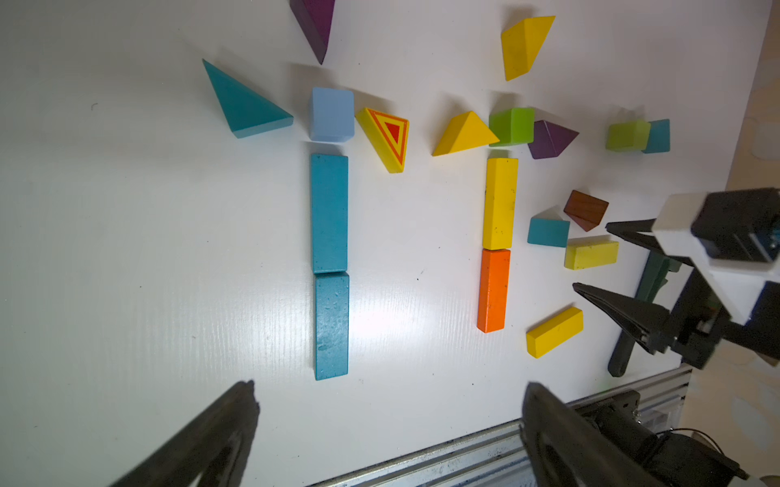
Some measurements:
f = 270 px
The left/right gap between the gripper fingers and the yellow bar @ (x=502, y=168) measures 11.7 cm right.
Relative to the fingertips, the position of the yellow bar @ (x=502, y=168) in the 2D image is higher.
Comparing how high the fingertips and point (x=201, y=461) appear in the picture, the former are higher.
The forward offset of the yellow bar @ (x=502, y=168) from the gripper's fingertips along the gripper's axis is 22.0 cm.
